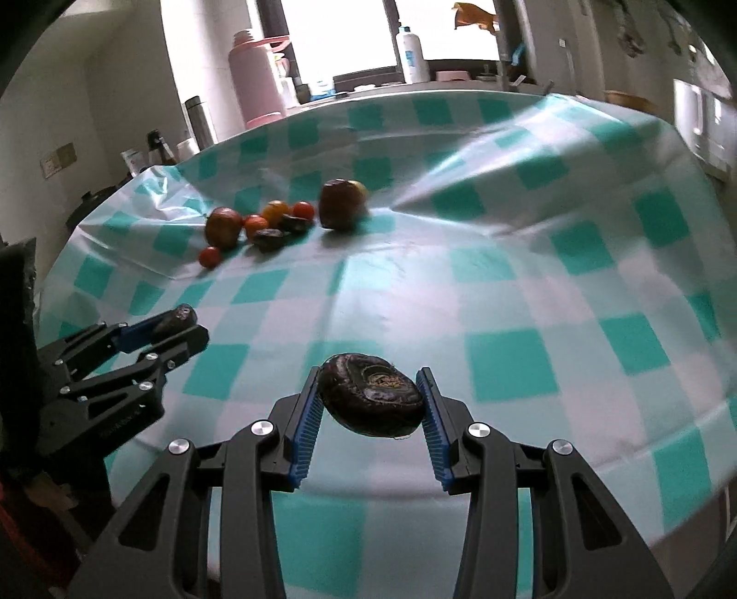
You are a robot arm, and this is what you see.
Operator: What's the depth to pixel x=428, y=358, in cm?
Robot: 18.4
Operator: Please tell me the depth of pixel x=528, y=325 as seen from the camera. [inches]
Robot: 7.3
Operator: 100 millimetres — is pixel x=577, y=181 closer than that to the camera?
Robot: no
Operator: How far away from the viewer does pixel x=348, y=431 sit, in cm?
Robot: 15.4
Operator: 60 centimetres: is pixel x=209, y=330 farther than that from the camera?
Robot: no
